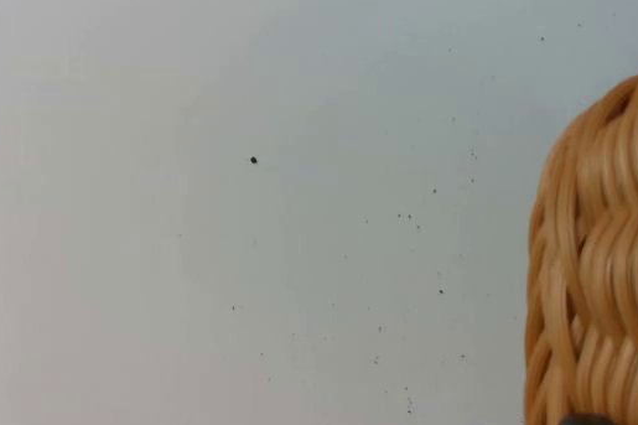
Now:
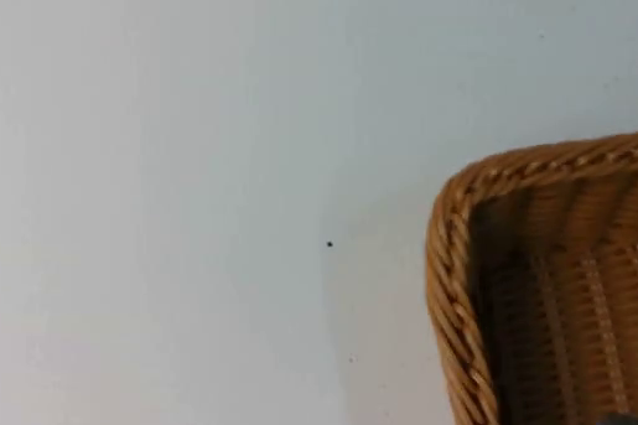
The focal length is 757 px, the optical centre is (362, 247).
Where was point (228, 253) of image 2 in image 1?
[113, 147]
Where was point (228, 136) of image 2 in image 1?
[164, 15]
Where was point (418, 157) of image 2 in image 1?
[371, 134]
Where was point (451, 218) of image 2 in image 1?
moved
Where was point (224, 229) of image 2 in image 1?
[119, 118]
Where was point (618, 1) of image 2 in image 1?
[610, 70]
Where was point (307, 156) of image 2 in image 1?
[250, 78]
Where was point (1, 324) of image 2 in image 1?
out of view
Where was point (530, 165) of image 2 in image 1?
moved
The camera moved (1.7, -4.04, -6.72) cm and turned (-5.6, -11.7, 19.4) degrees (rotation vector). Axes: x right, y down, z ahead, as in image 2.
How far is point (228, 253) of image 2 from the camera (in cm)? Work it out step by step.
Match in image 1: (113, 147)
Lens distortion: small
Corrected for the turn = (113, 147) rotated by (5.6, 11.7, -19.4) degrees = (241, 139)
Disparity in y = 139 − 253 = -114 px
Pixels from centre = 139 − 247 = -108 px
Depth = (focal length × move down − pixels from centre × move ahead) ÷ disparity = (757 × (-4.04) − (-108) × (-6.72)) ÷ (-114) = (-3058.28 − 725.76) ÷ (-114) = -3784.04 ÷ (-114) = 33.2 cm
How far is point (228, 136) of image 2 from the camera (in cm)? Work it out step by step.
Match in image 1: (164, 15)
Lens distortion: small
Corrected for the turn = (164, 15) rotated by (5.6, 11.7, -19.4) degrees = (240, -2)
Disparity in y = -2 − 136 = -138 px
Pixels from centre = -2 − 247 = -249 px
Depth = (focal length × move down − pixels from centre × move ahead) ÷ disparity = (757 × (-4.04) − (-249) × (-6.72)) ÷ (-138) = (-3058.28 − 1673.28) ÷ (-138) = -4731.56 ÷ (-138) = 34.3 cm
